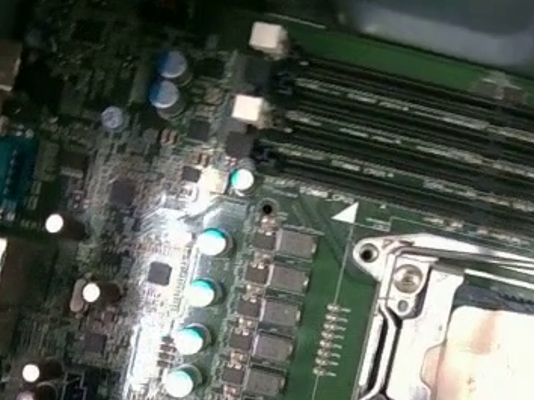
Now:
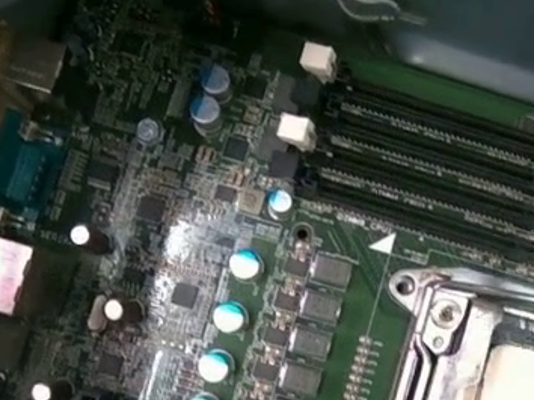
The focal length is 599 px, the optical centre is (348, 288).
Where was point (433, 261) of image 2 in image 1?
[396, 228]
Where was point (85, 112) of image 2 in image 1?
[51, 104]
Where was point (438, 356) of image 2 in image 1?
[402, 320]
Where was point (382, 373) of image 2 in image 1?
[351, 338]
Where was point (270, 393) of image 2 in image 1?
[246, 362]
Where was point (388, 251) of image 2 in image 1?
[351, 221]
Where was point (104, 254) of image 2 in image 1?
[81, 239]
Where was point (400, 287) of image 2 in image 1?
[365, 255]
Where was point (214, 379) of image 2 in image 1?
[192, 351]
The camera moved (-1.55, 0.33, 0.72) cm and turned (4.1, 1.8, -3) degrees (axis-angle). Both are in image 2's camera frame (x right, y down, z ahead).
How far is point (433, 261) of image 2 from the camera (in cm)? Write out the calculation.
In image 1: (396, 228)
Lens distortion: small
Without the rotation = (396, 228) rotated by (-4.1, -1.8, 3) degrees = (379, 273)
Parallax in x = 379 - 433 = -54 px
Pixels from centre = 379 - 348 = 31 px
Depth = (focal length × move right - pixels from centre × move ahead) / parallax = (599 × (-1.55) - 31 × 0.72) / (-54) = (-928.45 - 22.32) / (-54) = -950.77 / (-54) = 17.6 cm
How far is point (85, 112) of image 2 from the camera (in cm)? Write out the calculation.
In image 1: (51, 104)
Lens distortion: small
Without the rotation = (51, 104) rotated by (-4.1, -1.8, 3) degrees = (42, 132)
Parallax in x = 42 - 85 = -43 px
Pixels from centre = 42 - 348 = -306 px
Depth = (focal length × move right - pixels from centre × move ahead) / parallax = (599 × (-1.55) - (-306) × 0.72) / (-43) = (-928.45 - (-220.32)) / (-43) = -708.13 / (-43) = 16.5 cm
